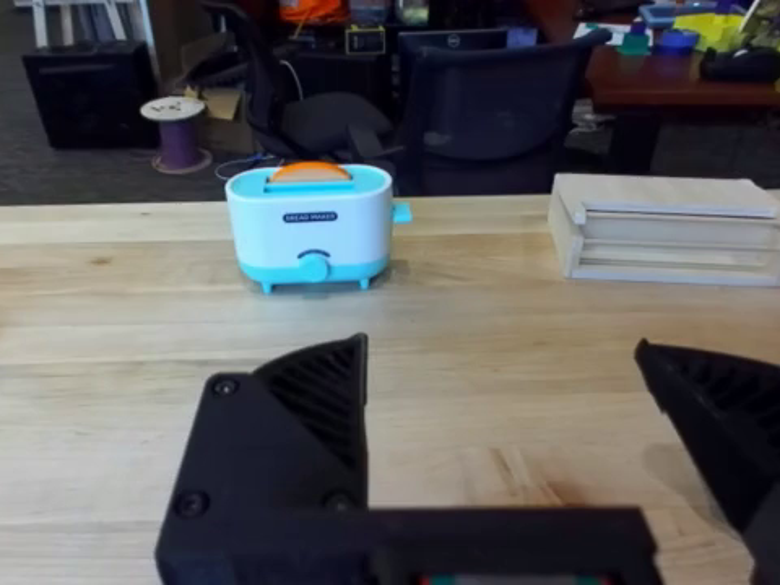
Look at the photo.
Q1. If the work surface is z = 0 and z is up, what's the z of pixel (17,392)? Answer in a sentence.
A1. It's 0 millimetres up.

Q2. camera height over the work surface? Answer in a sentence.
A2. It's 295 millimetres up.

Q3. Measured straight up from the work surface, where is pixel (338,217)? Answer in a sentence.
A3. It's 66 millimetres up.

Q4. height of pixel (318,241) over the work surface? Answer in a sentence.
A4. Its height is 49 millimetres.

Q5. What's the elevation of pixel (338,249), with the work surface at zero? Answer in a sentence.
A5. It's 39 millimetres up.

